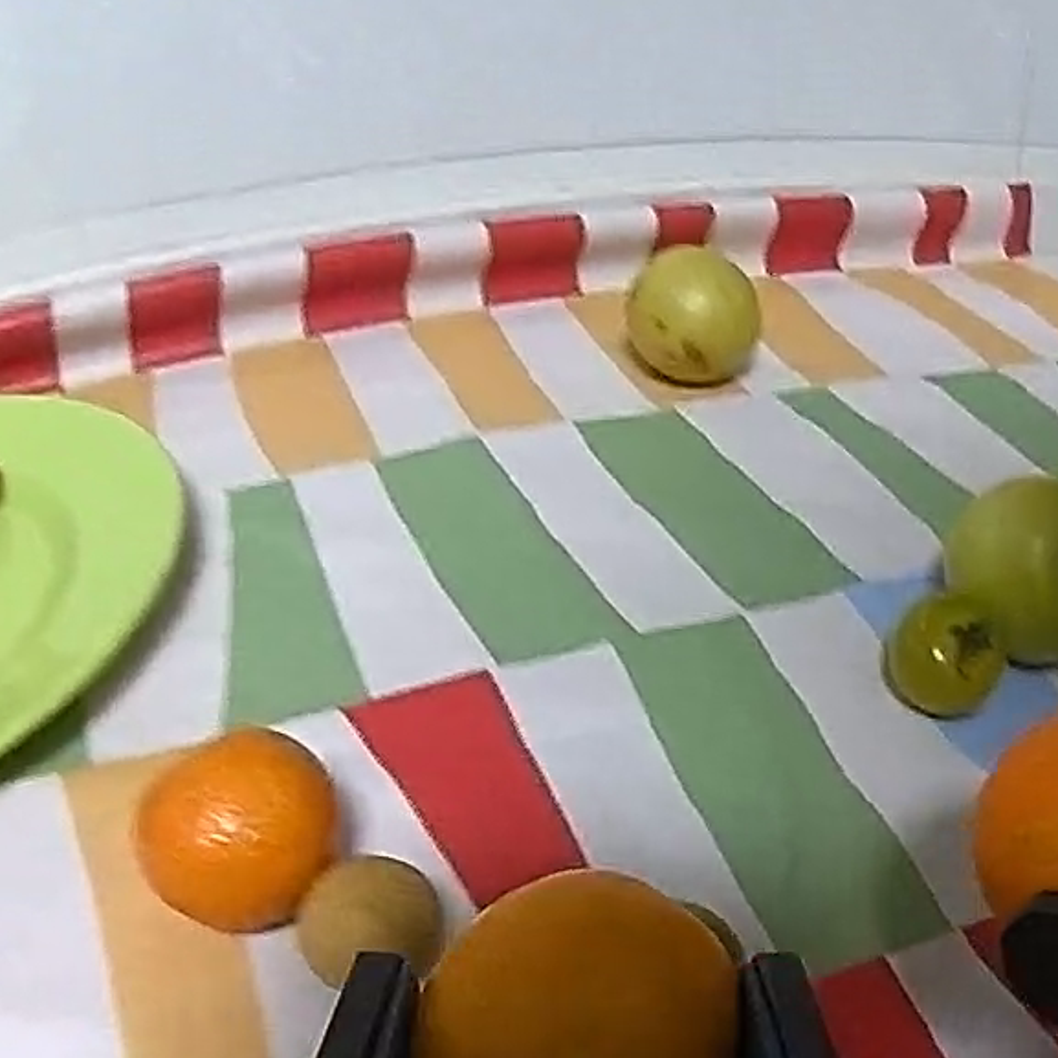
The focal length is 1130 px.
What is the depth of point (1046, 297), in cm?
48.6
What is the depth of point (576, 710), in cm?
26.8
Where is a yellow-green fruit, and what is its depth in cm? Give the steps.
Pixel: (692, 316)
Edges: (624, 316), (761, 316)
Size in pixels = 761 - 624 = 137 px
True size: about 4.9 cm
Distance = focal length * true size / size in pixels = 1130 * 4.9 / 137 = 40.4 cm
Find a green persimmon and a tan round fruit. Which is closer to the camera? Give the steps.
Green persimmon: at (945, 655), depth: about 25.5 cm
Tan round fruit: at (367, 915), depth: about 19.7 cm
Compare the depths: 19.7 < 25.5
Closer to the camera: tan round fruit
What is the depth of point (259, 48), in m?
0.373
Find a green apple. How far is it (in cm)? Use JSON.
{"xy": [1036, 567], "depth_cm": 26.0}
